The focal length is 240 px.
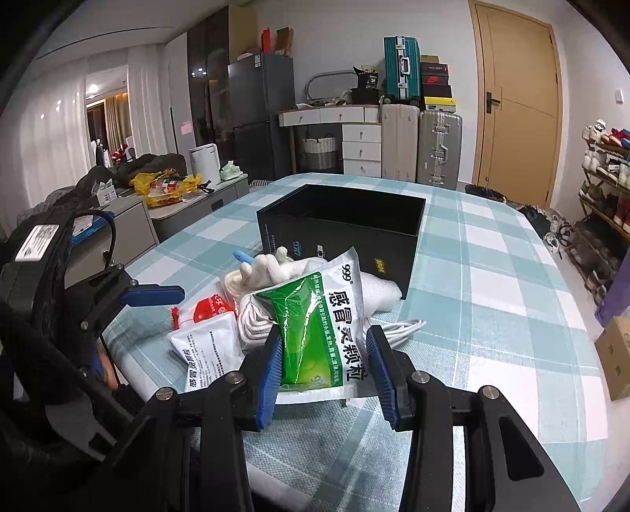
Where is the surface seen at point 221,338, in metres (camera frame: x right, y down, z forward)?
(-0.080, 0.050, 0.166)

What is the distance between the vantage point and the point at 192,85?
2156 mm

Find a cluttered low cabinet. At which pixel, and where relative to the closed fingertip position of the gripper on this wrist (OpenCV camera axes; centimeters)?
(190, 215), offset (-60.9, -29.2, 81.2)

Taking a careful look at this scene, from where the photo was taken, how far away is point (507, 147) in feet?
5.425

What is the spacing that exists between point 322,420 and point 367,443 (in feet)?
0.121

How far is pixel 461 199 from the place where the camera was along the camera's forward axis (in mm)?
533

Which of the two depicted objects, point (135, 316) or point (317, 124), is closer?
point (135, 316)

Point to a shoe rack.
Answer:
(612,185)

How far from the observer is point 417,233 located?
218 millimetres

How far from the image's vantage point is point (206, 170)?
105.3cm

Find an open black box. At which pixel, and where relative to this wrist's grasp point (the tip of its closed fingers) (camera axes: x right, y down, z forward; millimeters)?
[342,228], offset (15, -80, 107)

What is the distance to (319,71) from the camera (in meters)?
1.908

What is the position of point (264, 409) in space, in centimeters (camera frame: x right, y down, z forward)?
(-2.0, 4.5, 6.9)

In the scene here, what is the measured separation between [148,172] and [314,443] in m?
2.219

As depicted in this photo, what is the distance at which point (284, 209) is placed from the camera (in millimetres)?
319

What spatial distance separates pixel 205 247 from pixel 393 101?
202.9cm

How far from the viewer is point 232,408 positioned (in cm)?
6.3

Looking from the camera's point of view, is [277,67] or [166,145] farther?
[166,145]

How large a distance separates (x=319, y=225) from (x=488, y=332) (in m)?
0.209

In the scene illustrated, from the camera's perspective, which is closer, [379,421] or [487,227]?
[379,421]
